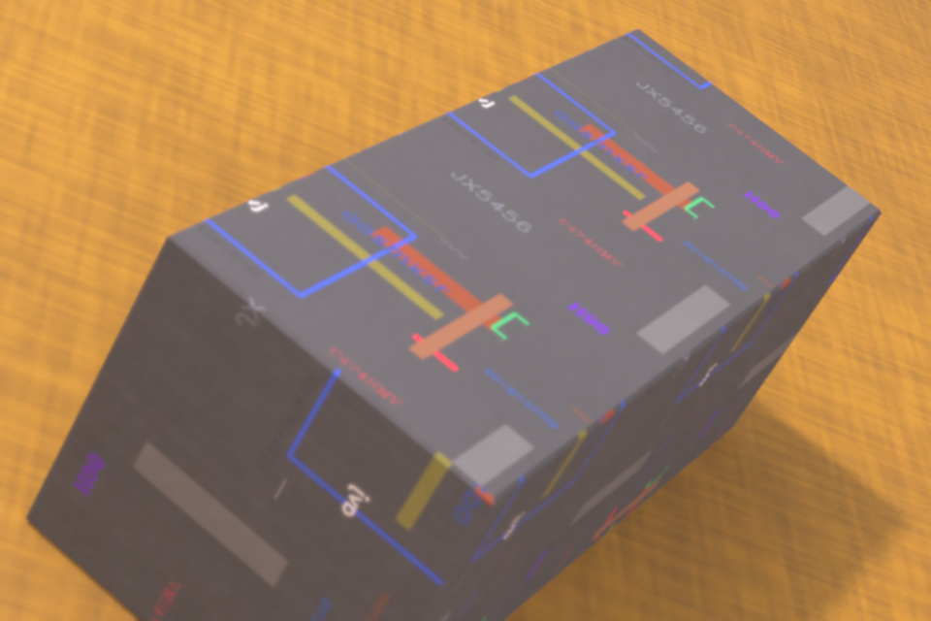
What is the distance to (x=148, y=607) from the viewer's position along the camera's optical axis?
1.474ft

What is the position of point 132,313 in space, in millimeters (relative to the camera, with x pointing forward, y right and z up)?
(431, -60, -1)

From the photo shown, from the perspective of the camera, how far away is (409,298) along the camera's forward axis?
17.41 inches

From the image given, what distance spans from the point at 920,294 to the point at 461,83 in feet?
0.504

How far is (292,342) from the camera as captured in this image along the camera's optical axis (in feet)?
1.364

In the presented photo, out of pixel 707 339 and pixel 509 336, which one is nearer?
pixel 509 336

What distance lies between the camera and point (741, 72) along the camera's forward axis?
0.787 meters

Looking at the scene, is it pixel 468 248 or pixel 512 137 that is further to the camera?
pixel 512 137

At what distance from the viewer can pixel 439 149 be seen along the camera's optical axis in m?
0.492

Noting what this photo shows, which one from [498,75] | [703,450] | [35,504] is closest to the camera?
[35,504]

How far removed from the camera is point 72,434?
1.464 feet

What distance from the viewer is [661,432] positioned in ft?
1.677

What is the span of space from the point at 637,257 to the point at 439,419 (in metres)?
0.094

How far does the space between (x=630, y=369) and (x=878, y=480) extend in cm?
18.2

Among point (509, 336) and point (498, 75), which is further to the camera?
point (498, 75)

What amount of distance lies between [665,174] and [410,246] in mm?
95

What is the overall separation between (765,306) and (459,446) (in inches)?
4.87

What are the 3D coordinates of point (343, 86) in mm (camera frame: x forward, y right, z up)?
(652, -33, 61)

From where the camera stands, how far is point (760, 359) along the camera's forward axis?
0.565 meters

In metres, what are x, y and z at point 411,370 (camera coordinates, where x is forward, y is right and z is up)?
(0.424, -0.009, -0.011)

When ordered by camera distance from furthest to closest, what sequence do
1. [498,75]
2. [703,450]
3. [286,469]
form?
[498,75] > [703,450] > [286,469]

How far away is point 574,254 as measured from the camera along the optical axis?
1.588ft

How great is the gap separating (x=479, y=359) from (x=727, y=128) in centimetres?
15.1
